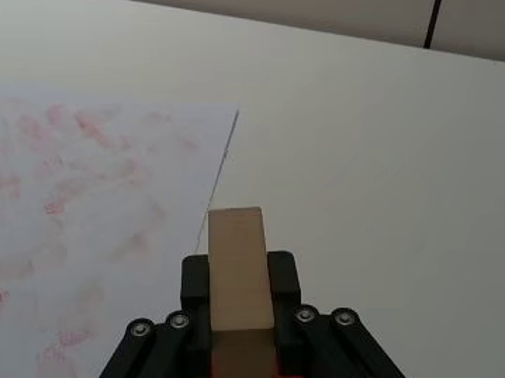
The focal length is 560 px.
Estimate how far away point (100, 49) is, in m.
0.42
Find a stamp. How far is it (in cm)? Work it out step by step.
Position in the image: (237, 284)
Edges: (208, 295), (272, 293)
Span in the image = sqrt((272 - 208)^2 + (295 - 293)^2) = 64 px
True span ≈ 1.8 cm
Distance = focal length * true span / span in the image = 560 * 1.8 / 64 = 15.8 cm
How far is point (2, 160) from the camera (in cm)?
31.8
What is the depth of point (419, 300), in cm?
24.8
